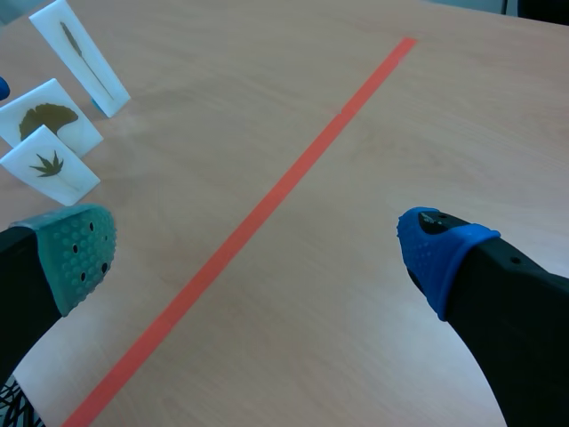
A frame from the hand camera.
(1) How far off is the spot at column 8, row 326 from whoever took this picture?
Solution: about 77 mm
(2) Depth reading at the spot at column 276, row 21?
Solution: about 574 mm
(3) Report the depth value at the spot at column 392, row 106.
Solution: about 427 mm
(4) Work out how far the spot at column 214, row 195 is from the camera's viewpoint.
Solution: about 399 mm
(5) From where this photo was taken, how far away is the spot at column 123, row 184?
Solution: about 432 mm
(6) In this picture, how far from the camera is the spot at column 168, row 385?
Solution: about 296 mm
